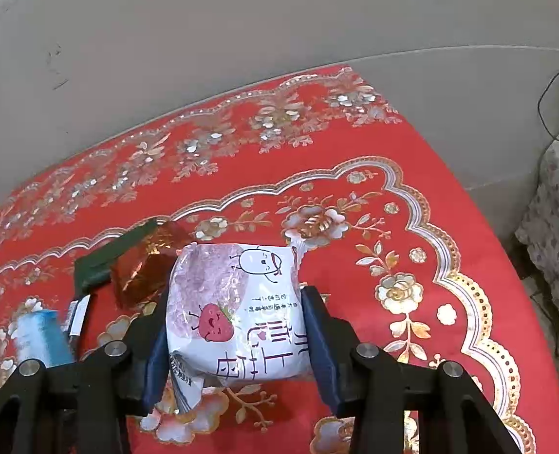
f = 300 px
What distance is pixel <420, 229> from the camera at?
a) 31.9 cm b) 18.7 cm c) 54.5 cm d) 93.0 cm
b
Check if pixel <329, 122> is closer to camera than pixel <203, 372>.
a) No b) Yes
a
Measure how far pixel <329, 122> and pixel <420, 229> are from each other.
a) 18.3 cm b) 9.2 cm
a
Which one is deeper in the image, pixel <12, 69> or pixel <322, 281>?
a) pixel <12, 69> b) pixel <322, 281>
a
Measure the straight-line distance from pixel <203, 372> to pixel <378, 267>.
a) 12.7 cm b) 26.2 cm
a
